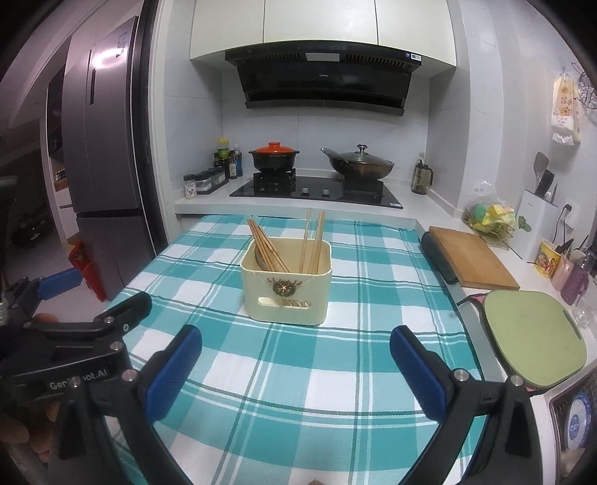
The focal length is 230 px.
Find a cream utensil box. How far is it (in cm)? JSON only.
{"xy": [293, 297], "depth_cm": 39.6}
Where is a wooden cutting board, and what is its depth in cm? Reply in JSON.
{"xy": [477, 268], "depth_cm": 45.5}
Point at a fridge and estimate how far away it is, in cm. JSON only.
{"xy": [115, 230], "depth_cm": 99.7}
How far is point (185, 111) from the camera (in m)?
0.830
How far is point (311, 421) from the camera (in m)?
0.270
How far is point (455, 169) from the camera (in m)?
0.787
